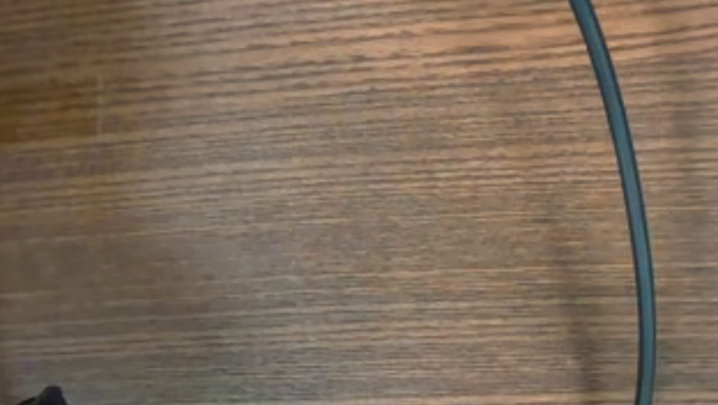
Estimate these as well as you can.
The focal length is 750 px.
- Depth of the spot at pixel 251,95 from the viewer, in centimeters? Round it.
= 20
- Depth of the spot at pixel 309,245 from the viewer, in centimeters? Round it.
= 20
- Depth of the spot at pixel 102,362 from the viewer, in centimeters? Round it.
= 21
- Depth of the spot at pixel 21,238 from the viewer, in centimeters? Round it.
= 21
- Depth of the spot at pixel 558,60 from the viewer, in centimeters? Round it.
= 18
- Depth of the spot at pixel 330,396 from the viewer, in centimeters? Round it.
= 20
